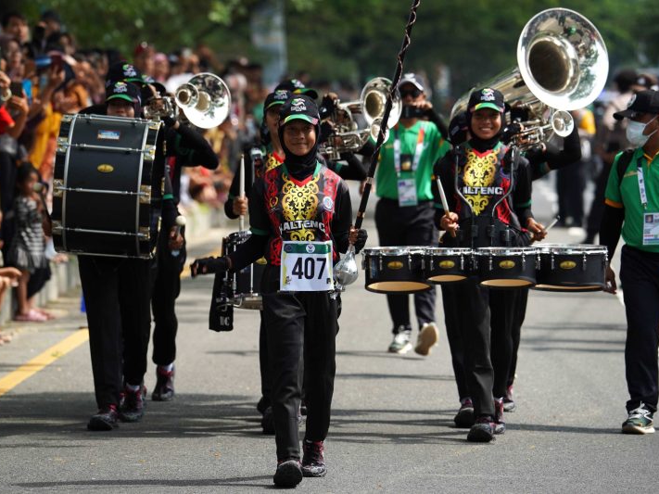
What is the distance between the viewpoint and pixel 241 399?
69.2 ft

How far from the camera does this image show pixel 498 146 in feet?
61.9

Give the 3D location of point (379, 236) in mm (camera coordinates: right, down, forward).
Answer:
(392, -80, 25453)

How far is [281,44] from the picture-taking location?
6931 centimetres

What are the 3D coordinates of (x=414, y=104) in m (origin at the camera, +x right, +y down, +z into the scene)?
(0.63, -1.05, 24.00)

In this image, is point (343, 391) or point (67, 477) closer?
point (67, 477)

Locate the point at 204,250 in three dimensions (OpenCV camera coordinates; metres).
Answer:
(-1.59, 0.05, 41.25)

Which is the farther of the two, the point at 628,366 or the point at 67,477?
the point at 628,366

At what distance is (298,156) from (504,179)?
2.66m

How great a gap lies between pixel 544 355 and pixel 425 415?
5131 millimetres

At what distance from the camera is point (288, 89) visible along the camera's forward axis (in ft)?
64.9

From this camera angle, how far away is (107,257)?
19.2 m

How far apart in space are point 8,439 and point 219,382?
424 cm

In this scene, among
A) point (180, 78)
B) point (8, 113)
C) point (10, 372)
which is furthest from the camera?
point (180, 78)

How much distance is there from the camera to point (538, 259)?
710 inches

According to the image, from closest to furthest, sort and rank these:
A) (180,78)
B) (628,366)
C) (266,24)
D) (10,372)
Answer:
1. (628,366)
2. (10,372)
3. (180,78)
4. (266,24)

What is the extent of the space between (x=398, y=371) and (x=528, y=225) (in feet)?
15.1

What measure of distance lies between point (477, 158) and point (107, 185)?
215 centimetres

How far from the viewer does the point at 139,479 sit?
52.5 feet

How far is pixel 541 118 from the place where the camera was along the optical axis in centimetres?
2024

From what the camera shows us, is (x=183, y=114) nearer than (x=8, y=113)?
Yes

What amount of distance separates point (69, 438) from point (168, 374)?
9.01 feet

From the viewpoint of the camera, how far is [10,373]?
22827mm
